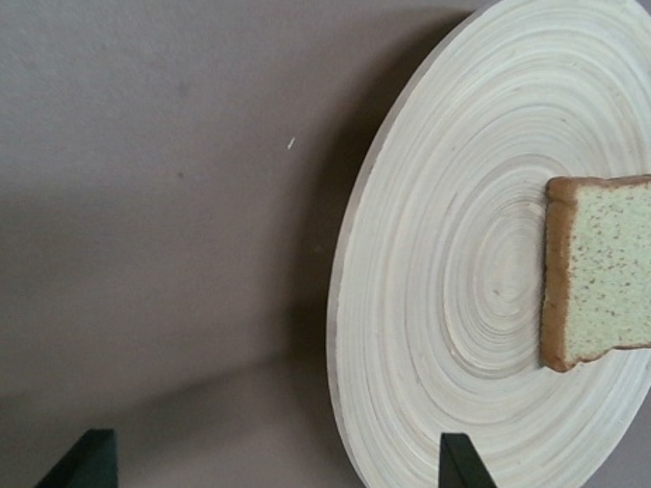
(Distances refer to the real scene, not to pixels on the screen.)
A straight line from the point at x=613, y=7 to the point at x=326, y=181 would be 17.7 cm long.
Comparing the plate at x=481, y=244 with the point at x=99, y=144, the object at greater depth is the plate at x=481, y=244.
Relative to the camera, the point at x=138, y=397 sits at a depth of 21.4 cm.
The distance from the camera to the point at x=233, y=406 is 23.9 cm.
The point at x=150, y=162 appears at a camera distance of 20.0 cm.
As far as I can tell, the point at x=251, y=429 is 24.7 cm from the camera.
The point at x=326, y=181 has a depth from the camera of 24.6 cm.
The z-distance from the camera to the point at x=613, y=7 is 27.9 cm.
